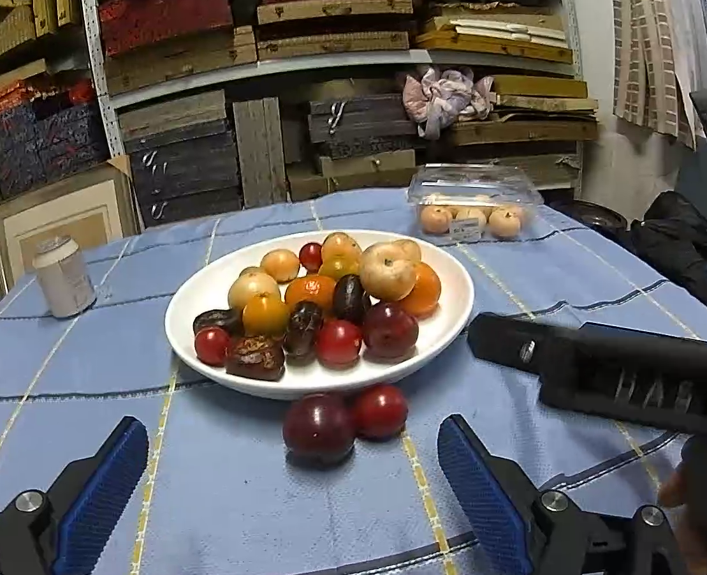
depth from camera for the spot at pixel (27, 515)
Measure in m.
0.049 meters.
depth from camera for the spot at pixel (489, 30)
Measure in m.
1.189 meters.
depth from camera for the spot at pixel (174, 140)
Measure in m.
1.210 meters.
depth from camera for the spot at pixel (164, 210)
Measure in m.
1.307 meters.
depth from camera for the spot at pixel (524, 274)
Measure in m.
0.402 meters.
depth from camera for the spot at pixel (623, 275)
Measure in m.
0.379 meters.
